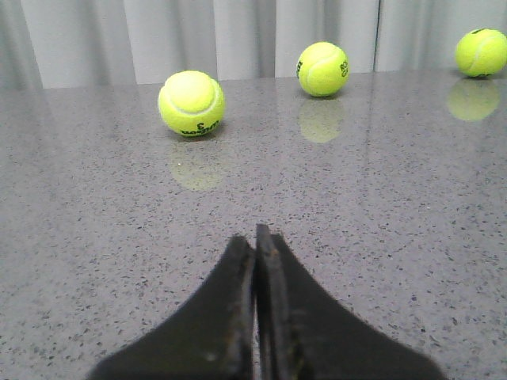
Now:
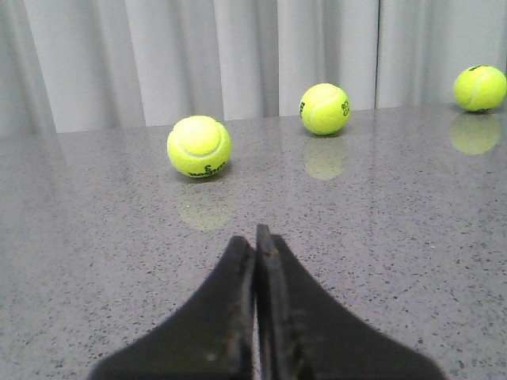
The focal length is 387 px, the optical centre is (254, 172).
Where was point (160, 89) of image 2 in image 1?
[151, 45]
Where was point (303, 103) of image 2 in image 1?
[300, 62]
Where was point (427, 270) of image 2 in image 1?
[422, 230]
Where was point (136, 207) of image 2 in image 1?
[126, 163]
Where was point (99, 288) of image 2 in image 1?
[87, 242]
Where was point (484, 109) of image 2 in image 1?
[484, 75]
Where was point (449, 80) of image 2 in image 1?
[451, 43]
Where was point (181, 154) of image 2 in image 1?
[172, 111]
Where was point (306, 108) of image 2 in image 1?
[303, 68]
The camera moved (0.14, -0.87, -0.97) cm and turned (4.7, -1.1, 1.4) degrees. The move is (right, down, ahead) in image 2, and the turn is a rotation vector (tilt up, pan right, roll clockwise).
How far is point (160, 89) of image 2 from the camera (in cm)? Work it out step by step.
Match in image 1: (151, 45)
Lens distortion: small
Without the rotation = (151, 45) rotated by (-4.7, 1.1, -1.4) degrees = (159, 82)
Parallax in y = 82 - 89 = -7 px, too small to triangulate
Depth by eye ≈ 66.0 cm
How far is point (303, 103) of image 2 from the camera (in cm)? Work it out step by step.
Match in image 1: (300, 62)
Lens distortion: small
Without the rotation = (300, 62) rotated by (-4.7, 1.1, -1.4) degrees = (304, 94)
Parallax in y = 94 - 103 = -9 px, too small to triangulate
Depth by eye ≈ 53.3 cm
